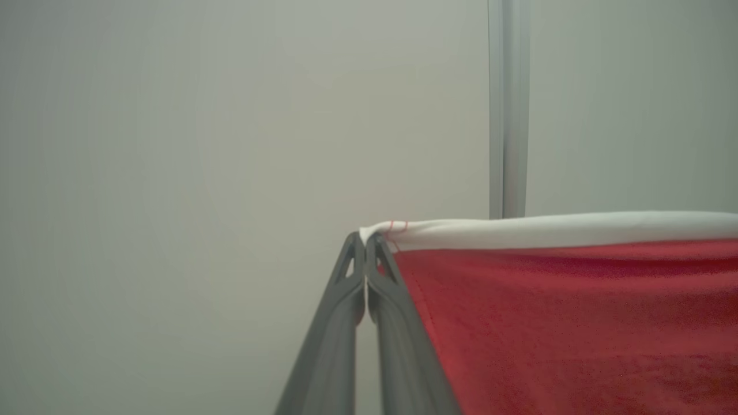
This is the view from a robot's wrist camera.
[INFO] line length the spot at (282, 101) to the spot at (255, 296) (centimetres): 25.7
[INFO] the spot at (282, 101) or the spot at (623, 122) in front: spot at (282, 101)
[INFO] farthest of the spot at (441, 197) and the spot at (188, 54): spot at (441, 197)
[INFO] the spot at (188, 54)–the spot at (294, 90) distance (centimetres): 12.1
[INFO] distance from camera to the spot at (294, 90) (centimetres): 35.0
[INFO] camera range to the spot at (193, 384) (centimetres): 37.7
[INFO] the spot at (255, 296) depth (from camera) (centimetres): 38.2
